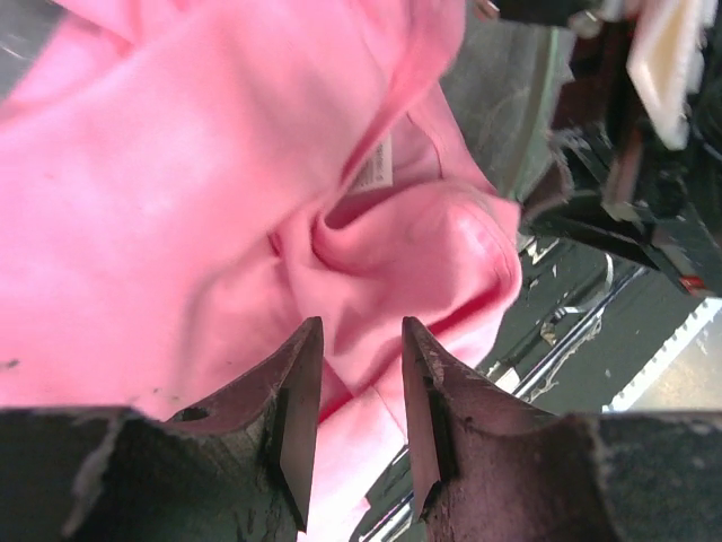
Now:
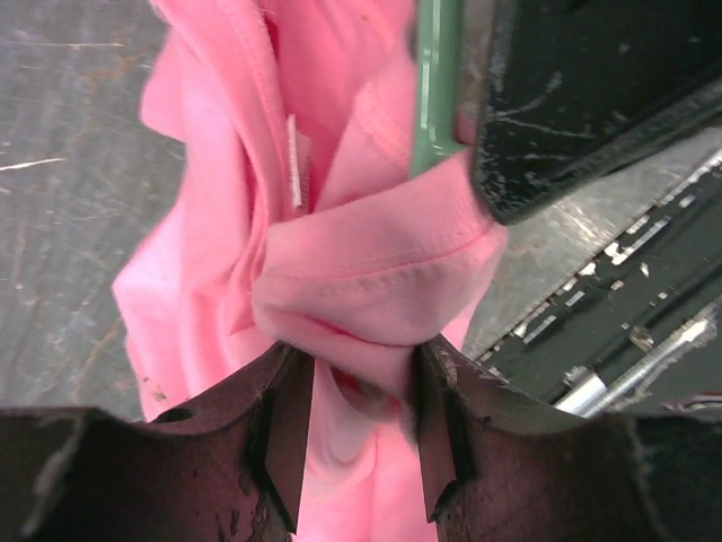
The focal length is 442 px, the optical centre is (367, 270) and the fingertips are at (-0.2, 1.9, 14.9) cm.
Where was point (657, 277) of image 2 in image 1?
[562, 277]
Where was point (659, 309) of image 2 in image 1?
[561, 307]
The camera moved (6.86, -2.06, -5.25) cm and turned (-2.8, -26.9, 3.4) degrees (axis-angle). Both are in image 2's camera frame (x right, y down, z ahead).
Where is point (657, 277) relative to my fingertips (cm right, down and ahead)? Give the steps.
Same point in image 1: (562, 277)
Lens distortion: small
With the camera's turn undone = (562, 277) rotated by (2.8, 26.9, -3.4) degrees = (907, 228)
Parallax in x = 907 − 657 = 250 px
Pixels from centre = 907 − 367 = 540 px
Depth = (focal length × move right − pixels from centre × move ahead) / parallax = (442 × 6.86 − 540 × (-5.25)) / 250 = (3032.12 − (-2835)) / 250 = 5867.12 / 250 = 23.5 cm
Right of the camera ≈ 15.6 cm
Down from the camera ≈ 0.4 cm
From the fingertips = (right, down, depth) − fingertips = (15.6, 0.4, 23.5) − (-0.2, 1.9, 14.9) = (15.8, -1.5, 8.6) cm
Between the fingers? no
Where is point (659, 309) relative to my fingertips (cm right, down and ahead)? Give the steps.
Same point in image 1: (561, 307)
Lens distortion: small
With the camera's turn undone = (561, 307) rotated by (2.8, 26.9, -3.4) degrees = (906, 272)
Parallax in x = 906 − 659 = 247 px
Pixels from centre = 906 − 367 = 539 px
Depth = (focal length × move right − pixels from centre × move ahead) / parallax = (442 × 6.86 − 539 × (-5.25)) / 247 = (3032.12 − (-2829.75)) / 247 = 5861.87 / 247 = 23.7 cm
Right of the camera ≈ 15.8 cm
Down from the camera ≈ 2.2 cm
From the fingertips = (right, down, depth) − fingertips = (15.8, 2.2, 23.7) − (-0.2, 1.9, 14.9) = (16.0, 0.3, 8.8) cm
Between the fingers? no
